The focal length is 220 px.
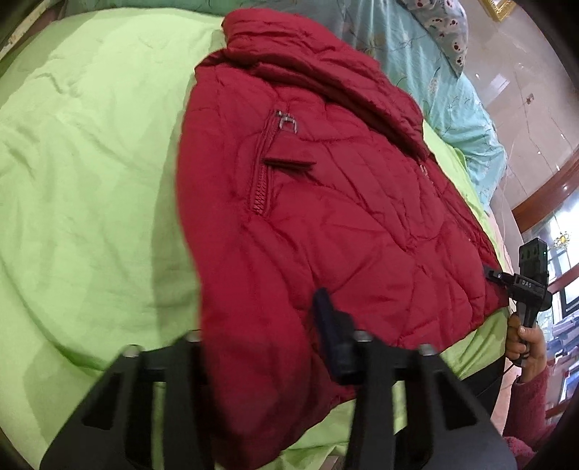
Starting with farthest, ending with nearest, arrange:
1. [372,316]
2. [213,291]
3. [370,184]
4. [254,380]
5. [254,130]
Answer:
[370,184] > [254,130] > [372,316] > [213,291] > [254,380]

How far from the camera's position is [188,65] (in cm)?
21.7

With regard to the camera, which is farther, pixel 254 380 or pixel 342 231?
pixel 342 231

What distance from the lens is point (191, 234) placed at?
110mm

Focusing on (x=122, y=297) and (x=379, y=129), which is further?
(x=379, y=129)

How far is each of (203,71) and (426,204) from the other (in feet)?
1.095

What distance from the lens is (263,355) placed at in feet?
0.284

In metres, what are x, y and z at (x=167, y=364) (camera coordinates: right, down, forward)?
(-0.040, 0.045, 0.062)

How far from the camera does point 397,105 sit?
322mm

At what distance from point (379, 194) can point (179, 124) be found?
20.6 centimetres

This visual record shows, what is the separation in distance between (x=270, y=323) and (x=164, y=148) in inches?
6.11

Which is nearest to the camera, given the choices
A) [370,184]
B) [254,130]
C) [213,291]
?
[213,291]

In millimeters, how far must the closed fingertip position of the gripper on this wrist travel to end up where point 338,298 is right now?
40

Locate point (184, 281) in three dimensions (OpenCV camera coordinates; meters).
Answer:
(-0.056, 0.026, 0.121)

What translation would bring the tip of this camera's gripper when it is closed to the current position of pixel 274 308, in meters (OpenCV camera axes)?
(-0.002, 0.000, -0.026)

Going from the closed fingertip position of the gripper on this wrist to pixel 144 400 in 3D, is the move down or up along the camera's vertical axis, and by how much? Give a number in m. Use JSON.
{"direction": "down", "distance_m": 0.025}

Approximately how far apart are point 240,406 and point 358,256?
4.74 inches

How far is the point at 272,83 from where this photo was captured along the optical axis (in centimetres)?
22.6

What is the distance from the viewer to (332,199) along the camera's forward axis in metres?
0.173

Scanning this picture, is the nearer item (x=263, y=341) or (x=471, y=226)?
(x=263, y=341)

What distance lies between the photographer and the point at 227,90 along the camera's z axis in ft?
0.583

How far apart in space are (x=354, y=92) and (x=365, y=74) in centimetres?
8.5

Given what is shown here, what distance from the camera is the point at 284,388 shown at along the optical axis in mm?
83

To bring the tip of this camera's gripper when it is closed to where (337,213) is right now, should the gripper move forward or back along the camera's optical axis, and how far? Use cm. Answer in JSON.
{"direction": "forward", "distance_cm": 3.4}

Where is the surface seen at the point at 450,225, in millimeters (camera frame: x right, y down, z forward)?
(246, -17, 253)

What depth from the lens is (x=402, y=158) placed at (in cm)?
30.2

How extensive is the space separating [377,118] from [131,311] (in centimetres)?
37.9
